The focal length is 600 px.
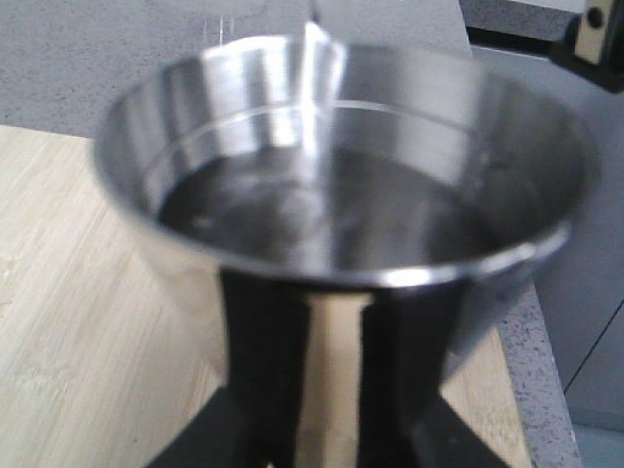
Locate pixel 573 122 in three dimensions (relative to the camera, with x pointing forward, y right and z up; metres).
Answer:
(0.060, 0.026, 0.011)

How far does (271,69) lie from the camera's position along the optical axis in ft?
0.24

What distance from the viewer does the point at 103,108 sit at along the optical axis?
391 millimetres

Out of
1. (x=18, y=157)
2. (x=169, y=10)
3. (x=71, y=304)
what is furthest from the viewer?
(x=169, y=10)

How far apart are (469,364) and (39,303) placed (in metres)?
0.17

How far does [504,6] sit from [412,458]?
725 millimetres

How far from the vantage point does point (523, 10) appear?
701mm

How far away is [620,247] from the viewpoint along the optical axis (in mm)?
917

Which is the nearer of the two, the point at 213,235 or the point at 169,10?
the point at 213,235

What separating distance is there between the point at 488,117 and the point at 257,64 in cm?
2.8

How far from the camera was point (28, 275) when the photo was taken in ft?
0.82

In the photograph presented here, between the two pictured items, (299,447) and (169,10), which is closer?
(299,447)

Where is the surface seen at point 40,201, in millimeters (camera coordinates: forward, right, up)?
(285, -126, 16)

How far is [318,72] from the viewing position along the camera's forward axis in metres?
0.07

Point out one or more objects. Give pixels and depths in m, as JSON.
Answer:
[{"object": "jigger", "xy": [338, 227], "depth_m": 0.080}]

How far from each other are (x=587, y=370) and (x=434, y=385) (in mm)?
1195

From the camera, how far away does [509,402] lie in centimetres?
23.1

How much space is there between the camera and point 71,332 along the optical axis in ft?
0.76
